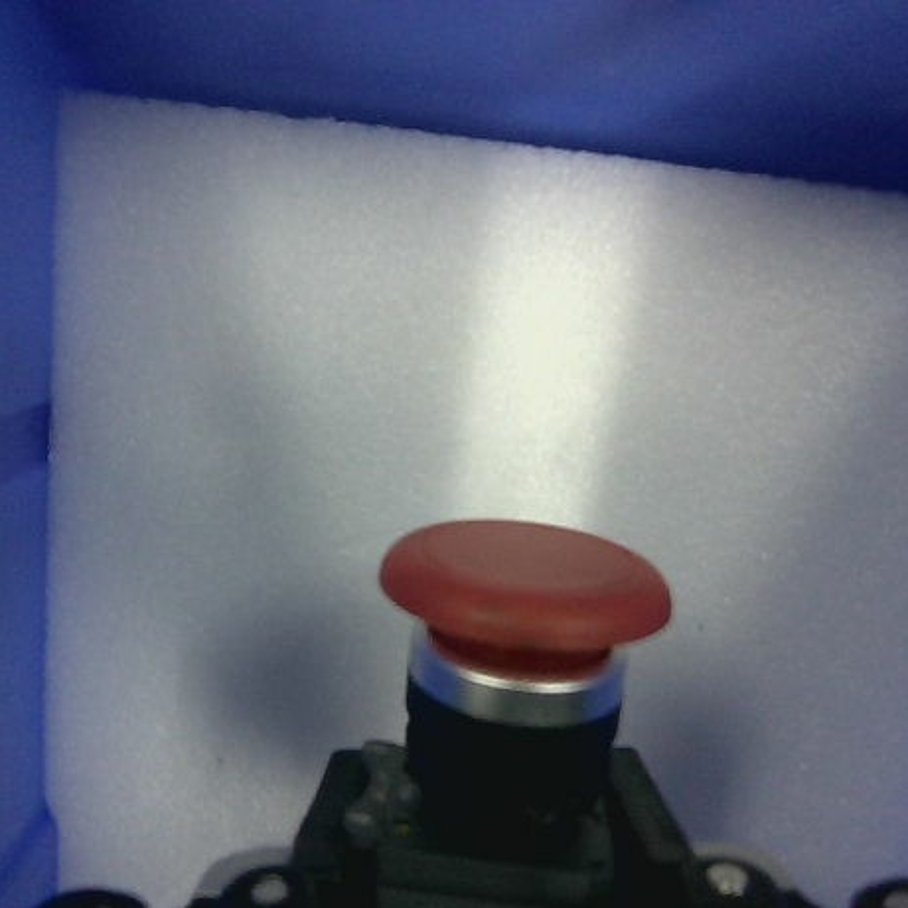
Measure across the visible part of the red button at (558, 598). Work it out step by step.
Real size ~ 4.3 cm
Endpoints: (384, 589), (670, 604)
Size in pixels = sqrt((670 - 384)**2 + (604 - 589)**2) = 286 px
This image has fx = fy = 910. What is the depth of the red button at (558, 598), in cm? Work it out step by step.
Depth = focal length * real size / size in pixels = 910 * 4.3 / 286 = 13.7 cm
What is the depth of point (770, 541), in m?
0.174
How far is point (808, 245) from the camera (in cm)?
16.2
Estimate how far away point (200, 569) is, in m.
0.181
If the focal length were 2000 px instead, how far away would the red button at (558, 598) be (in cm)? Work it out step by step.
Depth = focal length * real size / size in pixels = 2000 * 4.3 / 286 = 30.1 cm
